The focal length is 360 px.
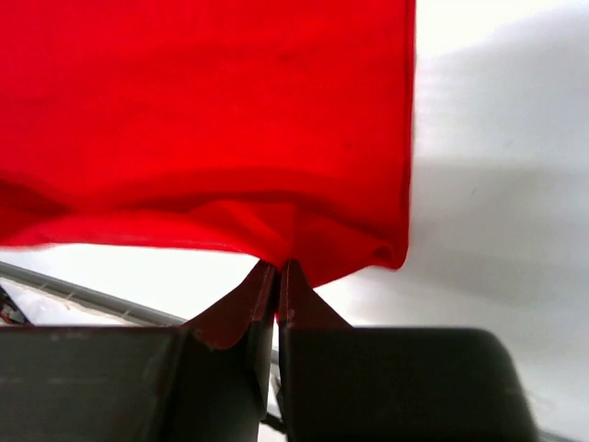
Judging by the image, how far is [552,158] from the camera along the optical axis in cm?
12.9

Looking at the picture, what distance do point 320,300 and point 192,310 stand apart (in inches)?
9.33

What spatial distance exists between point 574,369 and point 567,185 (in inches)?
4.13

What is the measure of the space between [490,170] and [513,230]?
29 mm

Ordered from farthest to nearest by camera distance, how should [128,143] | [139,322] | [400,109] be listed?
[139,322], [128,143], [400,109]

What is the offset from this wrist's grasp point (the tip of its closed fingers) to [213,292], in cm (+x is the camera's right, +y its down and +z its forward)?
(-5.6, 3.4, 12.6)

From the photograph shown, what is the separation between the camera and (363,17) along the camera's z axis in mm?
126

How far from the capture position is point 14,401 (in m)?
0.031

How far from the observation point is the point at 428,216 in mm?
163

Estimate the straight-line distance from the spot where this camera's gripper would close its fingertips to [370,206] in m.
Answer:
0.050

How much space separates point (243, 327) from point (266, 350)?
4.0cm

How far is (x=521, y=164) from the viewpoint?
0.441 ft

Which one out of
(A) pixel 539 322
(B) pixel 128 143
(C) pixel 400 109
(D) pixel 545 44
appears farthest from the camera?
(B) pixel 128 143

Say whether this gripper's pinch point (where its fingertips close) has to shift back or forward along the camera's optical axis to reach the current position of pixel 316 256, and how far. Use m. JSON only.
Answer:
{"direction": "forward", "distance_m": 0.027}

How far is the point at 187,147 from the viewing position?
0.189 meters

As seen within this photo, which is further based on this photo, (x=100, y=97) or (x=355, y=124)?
(x=100, y=97)

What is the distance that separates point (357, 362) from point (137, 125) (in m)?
0.198

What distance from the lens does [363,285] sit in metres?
0.205

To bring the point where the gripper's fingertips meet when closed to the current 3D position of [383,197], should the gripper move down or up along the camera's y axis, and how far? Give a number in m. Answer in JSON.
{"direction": "up", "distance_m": 0.029}

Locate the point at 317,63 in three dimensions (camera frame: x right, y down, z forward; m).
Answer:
(0.009, -0.064, 0.141)

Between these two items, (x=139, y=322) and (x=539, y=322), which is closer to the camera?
(x=539, y=322)

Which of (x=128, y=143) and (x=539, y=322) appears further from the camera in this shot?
(x=128, y=143)

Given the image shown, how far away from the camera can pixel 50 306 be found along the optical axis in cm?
44.7

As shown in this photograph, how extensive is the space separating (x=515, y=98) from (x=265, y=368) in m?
0.125

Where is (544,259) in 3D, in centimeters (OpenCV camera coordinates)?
(10.6, 1.4, 15.2)

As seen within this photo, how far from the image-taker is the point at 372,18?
126mm

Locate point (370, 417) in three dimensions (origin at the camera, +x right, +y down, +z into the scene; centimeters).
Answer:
(0.6, 1.6, 3.0)
